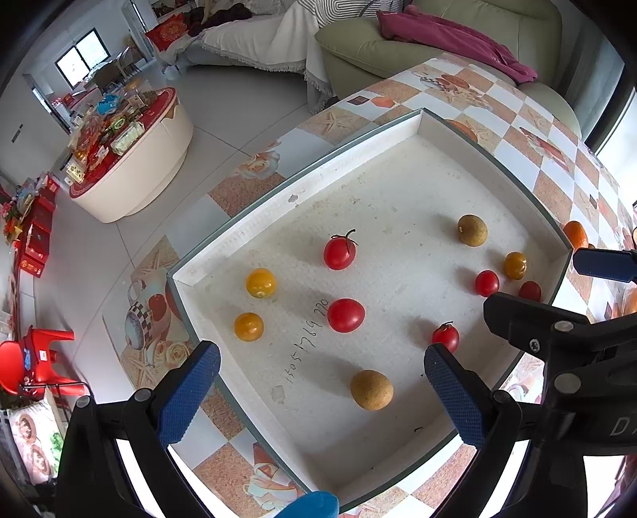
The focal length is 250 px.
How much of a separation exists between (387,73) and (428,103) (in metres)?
0.543

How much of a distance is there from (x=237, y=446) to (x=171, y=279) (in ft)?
0.451

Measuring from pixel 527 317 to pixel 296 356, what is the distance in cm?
14.1

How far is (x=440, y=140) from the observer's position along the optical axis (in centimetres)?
21.0

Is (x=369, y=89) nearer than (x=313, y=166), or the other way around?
(x=313, y=166)

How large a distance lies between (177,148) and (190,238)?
1054 millimetres

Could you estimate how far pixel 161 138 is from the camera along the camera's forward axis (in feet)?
2.561

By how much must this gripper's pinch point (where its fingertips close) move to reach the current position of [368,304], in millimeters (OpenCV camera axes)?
(34, -12, 40)

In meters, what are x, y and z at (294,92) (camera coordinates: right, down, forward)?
(-0.153, -1.059, 1.160)

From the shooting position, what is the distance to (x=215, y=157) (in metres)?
1.043

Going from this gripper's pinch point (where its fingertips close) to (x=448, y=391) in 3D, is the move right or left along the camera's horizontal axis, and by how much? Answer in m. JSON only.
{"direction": "right", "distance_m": 0.050}

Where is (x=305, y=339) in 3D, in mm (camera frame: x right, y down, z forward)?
(-11, 47, 167)

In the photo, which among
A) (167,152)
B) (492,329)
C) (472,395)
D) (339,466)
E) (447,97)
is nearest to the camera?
(472,395)

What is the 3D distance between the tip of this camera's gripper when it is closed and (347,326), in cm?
2.7

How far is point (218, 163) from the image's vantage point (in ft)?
3.362

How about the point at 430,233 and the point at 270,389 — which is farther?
the point at 430,233

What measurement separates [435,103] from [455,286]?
259 mm

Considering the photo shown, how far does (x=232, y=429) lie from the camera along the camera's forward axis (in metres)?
0.149

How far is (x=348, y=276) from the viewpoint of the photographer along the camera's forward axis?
0.179 m

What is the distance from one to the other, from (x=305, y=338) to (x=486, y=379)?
0.443 feet

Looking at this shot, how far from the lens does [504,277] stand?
16.5cm

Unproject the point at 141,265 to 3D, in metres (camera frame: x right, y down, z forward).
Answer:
(-0.188, -0.007, 0.209)

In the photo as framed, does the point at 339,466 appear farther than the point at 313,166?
No

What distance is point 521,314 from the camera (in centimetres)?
6.9

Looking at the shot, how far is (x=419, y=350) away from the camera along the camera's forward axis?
15.6 cm

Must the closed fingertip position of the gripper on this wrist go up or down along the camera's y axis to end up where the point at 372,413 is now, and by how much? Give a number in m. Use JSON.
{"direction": "down", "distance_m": 0.062}

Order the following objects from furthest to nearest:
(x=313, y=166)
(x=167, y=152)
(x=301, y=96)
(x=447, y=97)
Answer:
(x=301, y=96)
(x=167, y=152)
(x=447, y=97)
(x=313, y=166)
